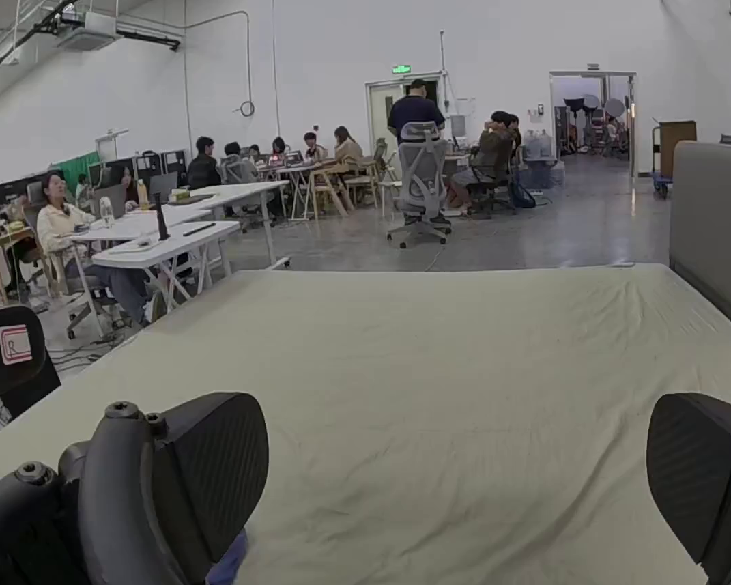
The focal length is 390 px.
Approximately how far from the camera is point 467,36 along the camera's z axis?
19.061ft

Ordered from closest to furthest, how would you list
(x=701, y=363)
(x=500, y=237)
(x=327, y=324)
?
1. (x=701, y=363)
2. (x=327, y=324)
3. (x=500, y=237)

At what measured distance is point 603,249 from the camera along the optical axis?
296.4cm

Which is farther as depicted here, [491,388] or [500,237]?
[500,237]

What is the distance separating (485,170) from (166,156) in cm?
727.3

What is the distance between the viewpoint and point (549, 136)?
588.3 centimetres

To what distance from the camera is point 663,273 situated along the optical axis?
117.7cm

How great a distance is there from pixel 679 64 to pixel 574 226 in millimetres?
5093

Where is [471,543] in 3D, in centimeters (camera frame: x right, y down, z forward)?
(13.5, 39.4, 51.3)

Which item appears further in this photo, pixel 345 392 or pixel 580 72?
pixel 580 72

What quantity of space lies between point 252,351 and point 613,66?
7580mm

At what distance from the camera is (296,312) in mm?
1402

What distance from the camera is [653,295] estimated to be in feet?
3.454

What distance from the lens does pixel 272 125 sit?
7553 mm

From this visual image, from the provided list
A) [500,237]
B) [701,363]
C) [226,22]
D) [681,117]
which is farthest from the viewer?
[226,22]

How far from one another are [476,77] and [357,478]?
23.411ft

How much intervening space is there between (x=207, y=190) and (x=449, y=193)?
2668mm

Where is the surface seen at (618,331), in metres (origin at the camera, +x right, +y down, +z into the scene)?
(0.696, 0.138, 0.932)

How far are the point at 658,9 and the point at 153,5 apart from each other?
11.737 metres

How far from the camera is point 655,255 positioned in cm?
261.8

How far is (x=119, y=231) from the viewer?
1879mm

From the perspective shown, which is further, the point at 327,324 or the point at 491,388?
the point at 327,324

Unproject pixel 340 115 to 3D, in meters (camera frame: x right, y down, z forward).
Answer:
(-0.589, -3.414, 7.083)
